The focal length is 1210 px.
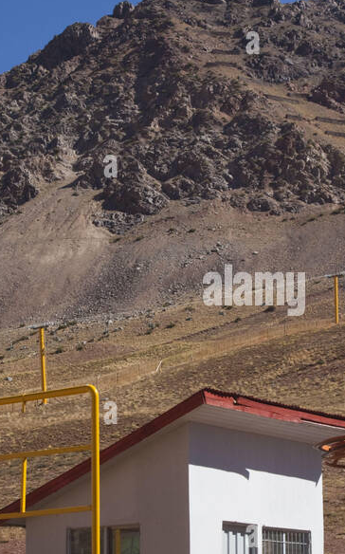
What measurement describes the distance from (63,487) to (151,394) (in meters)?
44.6

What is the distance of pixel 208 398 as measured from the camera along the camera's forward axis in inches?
568

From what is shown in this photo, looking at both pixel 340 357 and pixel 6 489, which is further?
pixel 340 357

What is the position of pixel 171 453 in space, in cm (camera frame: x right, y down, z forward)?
(-2, 222, 1510)

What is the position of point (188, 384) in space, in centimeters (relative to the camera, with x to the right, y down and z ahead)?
(80, 556, 6211)

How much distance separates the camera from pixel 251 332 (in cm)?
7968

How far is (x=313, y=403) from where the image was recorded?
52002mm

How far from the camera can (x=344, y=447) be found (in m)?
13.0

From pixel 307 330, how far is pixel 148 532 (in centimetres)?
5911

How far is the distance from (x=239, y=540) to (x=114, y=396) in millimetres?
46039

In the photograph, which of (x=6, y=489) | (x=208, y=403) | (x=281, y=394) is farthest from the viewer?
(x=281, y=394)

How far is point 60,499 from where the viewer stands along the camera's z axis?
16.6 meters

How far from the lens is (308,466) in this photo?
55.9 feet

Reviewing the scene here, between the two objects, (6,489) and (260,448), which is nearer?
(260,448)

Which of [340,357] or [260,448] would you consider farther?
[340,357]

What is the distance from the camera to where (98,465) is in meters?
13.4

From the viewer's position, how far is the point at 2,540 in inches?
1510

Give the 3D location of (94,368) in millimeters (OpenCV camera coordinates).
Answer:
(-4793, 5638, 74371)

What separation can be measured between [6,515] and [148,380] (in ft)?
165

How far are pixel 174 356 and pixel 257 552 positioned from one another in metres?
58.3

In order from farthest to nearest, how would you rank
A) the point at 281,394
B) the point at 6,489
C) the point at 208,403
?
the point at 281,394
the point at 6,489
the point at 208,403

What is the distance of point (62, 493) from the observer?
16.5m

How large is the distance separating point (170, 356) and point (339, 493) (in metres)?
35.0
